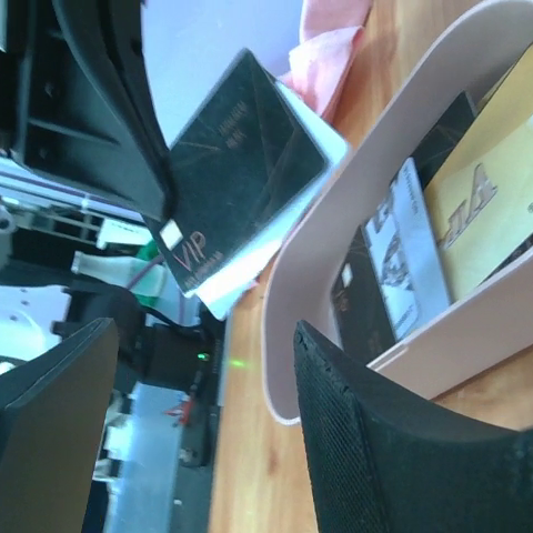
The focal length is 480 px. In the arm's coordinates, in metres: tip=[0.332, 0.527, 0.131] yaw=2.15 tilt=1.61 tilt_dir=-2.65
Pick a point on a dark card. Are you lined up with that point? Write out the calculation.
Dark card: at (245, 154)
Spot straight below the gripper: (466, 394)
Error right in the image: about 0.031 m, ignoring height (the point only appears left of the landing spot because of the viewpoint)
Error up in the image: about 0.056 m
Image right, in the arm's axes = (cos(yaw), sin(yaw)) = (cos(2.15), sin(2.15)) = (-0.547, 0.837)
Image up, in the arm's axes = (-sin(yaw), cos(yaw)) = (-0.837, -0.547)
Move = error right * image right + error up * image up = 0.031 * (-0.547, 0.837) + 0.056 * (-0.837, -0.547) = (-0.064, -0.005) m
Target = tip + move = (0.332, 0.527) + (-0.064, -0.005) = (0.268, 0.522) m
Distance to move = sqrt((-0.064)^2 + (-0.005)^2) = 0.064 m
Lined up (within 0.02 m)? 0.064 >= 0.02, so no
